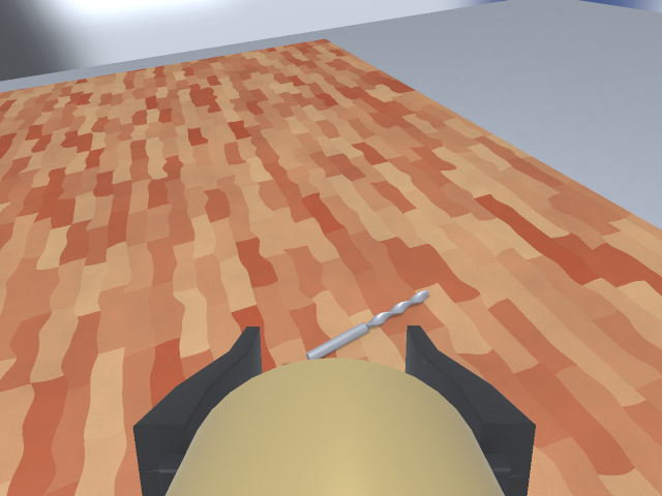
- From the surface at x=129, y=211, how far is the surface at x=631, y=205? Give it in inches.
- 71.9 inches
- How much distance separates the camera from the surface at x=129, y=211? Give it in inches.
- 12.3 inches, roughly.
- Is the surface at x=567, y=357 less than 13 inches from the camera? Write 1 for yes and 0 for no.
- 1
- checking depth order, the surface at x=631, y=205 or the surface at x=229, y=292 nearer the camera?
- The surface at x=229, y=292, it seems.
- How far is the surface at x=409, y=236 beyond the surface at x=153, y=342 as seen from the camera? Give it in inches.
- About 2.1 inches.
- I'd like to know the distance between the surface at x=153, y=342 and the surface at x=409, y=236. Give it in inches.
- Estimated: 6.6 inches.
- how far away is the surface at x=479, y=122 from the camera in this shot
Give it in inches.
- Maybe 88.0 inches.
